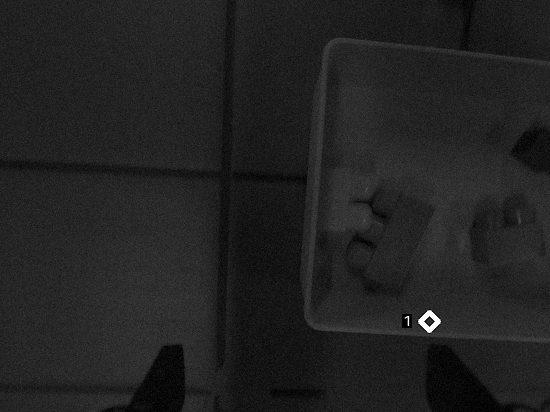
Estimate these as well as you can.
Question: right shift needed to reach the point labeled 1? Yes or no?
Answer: Yes

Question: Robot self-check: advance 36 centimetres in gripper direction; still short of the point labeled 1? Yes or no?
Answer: No

